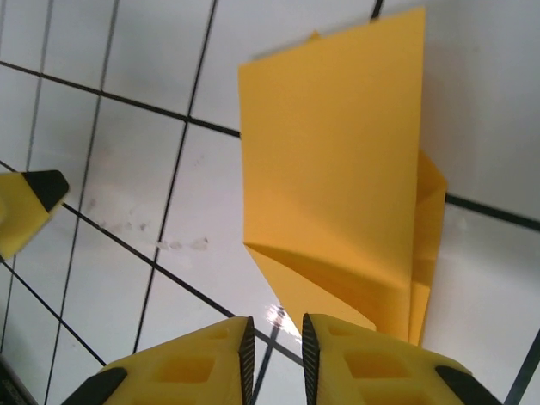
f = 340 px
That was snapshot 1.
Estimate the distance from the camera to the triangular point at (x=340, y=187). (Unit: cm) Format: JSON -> {"answer_cm": 15}
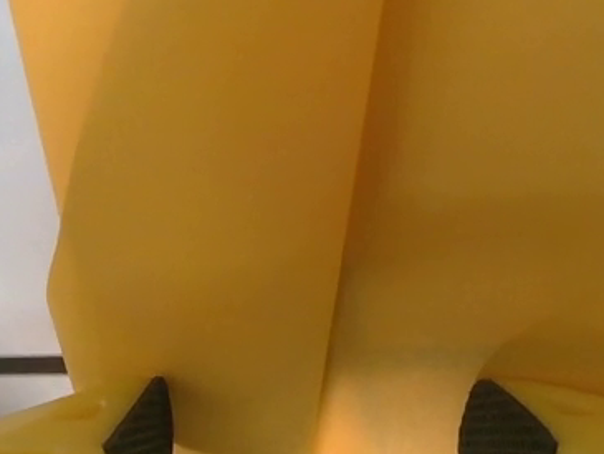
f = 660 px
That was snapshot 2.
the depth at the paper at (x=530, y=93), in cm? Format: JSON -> {"answer_cm": 8}
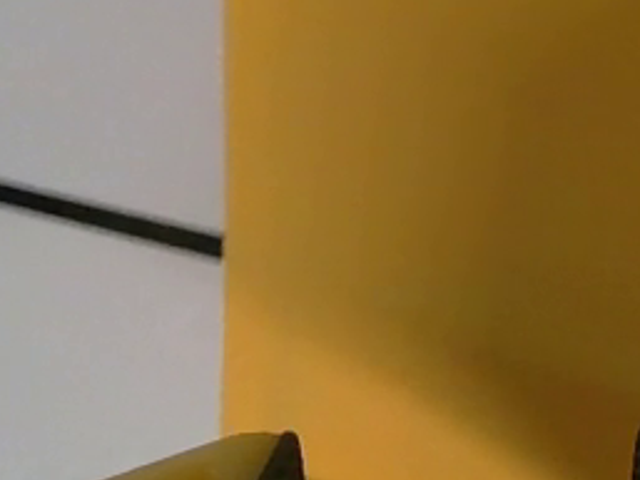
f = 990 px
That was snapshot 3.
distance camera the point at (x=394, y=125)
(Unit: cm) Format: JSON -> {"answer_cm": 13}
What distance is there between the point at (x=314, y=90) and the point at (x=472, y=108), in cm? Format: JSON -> {"answer_cm": 2}
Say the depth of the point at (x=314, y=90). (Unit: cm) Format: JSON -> {"answer_cm": 13}
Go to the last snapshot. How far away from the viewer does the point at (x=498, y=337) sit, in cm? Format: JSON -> {"answer_cm": 13}
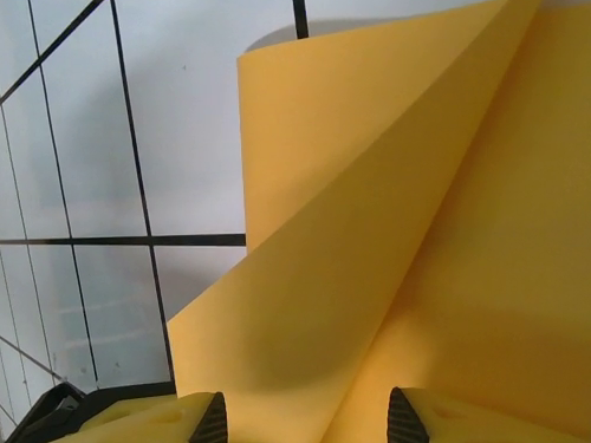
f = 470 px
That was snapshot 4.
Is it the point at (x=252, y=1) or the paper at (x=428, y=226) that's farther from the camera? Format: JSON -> {"answer": "point at (x=252, y=1)"}
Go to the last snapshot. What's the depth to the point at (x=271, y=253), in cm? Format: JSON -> {"answer_cm": 10}
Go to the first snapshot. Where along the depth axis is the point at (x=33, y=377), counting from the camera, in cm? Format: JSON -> {"answer_cm": 33}
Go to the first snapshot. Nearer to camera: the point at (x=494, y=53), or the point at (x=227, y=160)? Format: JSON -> {"answer": "point at (x=494, y=53)"}
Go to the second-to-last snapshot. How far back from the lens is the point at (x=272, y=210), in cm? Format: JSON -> {"answer_cm": 14}
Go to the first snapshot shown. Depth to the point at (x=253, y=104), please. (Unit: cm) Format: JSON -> {"answer_cm": 18}
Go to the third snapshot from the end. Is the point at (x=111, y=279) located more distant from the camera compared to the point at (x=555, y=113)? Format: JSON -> {"answer": true}
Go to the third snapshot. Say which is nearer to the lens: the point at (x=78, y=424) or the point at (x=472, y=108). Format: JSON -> {"answer": "point at (x=472, y=108)"}
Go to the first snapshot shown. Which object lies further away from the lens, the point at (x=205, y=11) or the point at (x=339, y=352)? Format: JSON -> {"answer": "point at (x=205, y=11)"}
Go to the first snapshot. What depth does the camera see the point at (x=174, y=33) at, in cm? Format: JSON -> {"answer_cm": 22}
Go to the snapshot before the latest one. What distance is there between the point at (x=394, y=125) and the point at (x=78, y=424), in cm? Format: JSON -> {"answer_cm": 7}
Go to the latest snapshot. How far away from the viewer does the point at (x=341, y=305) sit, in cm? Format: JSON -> {"answer_cm": 10}
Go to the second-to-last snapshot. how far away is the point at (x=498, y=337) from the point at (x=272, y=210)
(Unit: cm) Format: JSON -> {"answer_cm": 4}
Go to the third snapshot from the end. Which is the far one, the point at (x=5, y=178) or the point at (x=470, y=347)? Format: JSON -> {"answer": "point at (x=5, y=178)"}
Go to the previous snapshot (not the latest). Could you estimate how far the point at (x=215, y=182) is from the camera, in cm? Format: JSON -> {"answer_cm": 14}
